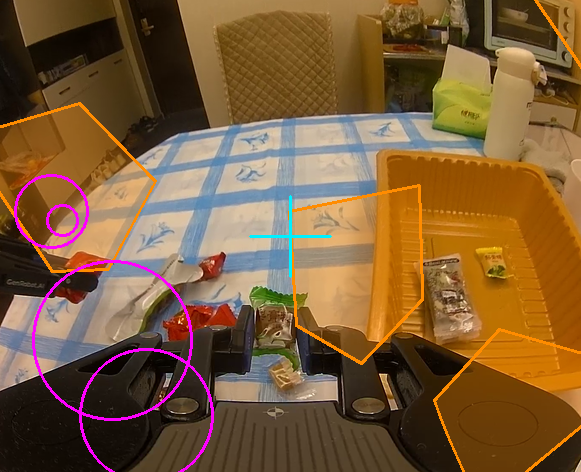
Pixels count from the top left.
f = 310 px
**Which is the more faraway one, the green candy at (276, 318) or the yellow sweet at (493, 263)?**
the yellow sweet

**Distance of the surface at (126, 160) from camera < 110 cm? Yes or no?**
no

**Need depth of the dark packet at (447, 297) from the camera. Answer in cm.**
24.2 cm

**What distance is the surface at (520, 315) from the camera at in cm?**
23.5 cm

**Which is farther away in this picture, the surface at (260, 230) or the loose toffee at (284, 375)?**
the surface at (260, 230)

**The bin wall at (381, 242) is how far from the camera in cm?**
24.3 cm

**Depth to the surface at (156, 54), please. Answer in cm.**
254.6 cm

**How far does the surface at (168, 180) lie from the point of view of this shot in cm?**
49.0 cm

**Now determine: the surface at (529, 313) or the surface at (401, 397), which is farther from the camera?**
the surface at (529, 313)

